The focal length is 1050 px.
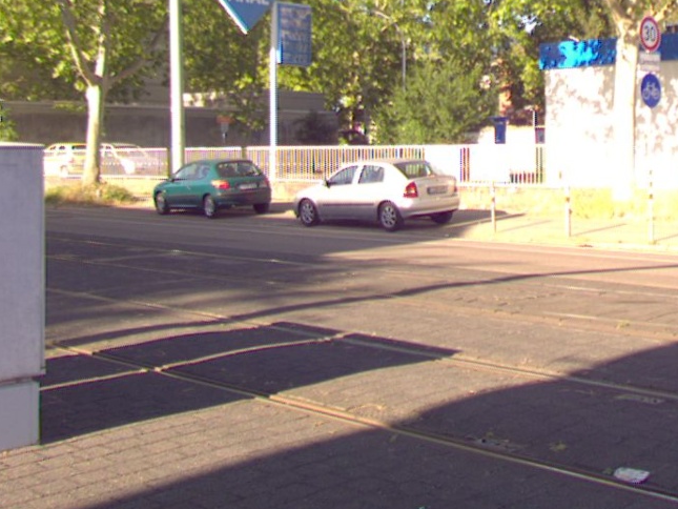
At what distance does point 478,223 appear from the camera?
22.1m

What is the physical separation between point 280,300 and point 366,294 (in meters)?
0.86

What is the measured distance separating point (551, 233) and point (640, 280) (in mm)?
8050

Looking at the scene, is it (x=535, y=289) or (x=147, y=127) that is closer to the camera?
(x=535, y=289)

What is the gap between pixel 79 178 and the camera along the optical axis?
131 ft

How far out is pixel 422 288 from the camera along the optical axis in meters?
10.4

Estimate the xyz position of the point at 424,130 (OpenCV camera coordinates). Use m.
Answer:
(2.74, -3.80, 33.01)

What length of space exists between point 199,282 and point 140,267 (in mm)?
2249

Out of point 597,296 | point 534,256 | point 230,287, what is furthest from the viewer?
point 534,256

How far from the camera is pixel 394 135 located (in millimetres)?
36837

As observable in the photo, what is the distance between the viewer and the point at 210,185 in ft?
86.1

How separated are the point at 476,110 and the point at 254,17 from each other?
7.66 meters

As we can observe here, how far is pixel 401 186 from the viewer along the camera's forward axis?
21111mm

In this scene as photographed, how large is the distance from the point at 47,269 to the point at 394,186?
16.2 m

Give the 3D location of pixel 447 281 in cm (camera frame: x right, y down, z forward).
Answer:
(117, 28, 1117)

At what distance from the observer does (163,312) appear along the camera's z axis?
967 centimetres

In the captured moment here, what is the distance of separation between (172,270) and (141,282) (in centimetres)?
119

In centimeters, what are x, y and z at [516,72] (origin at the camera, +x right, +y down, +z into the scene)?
(1018, -1005, 5845)

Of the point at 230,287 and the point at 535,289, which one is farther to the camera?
the point at 230,287

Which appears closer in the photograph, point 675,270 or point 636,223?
point 675,270

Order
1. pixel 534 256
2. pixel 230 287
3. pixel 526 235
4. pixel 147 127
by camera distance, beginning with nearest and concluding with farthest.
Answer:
1. pixel 230 287
2. pixel 534 256
3. pixel 526 235
4. pixel 147 127

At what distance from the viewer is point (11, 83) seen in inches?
2882

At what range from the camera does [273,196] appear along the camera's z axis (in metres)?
30.9
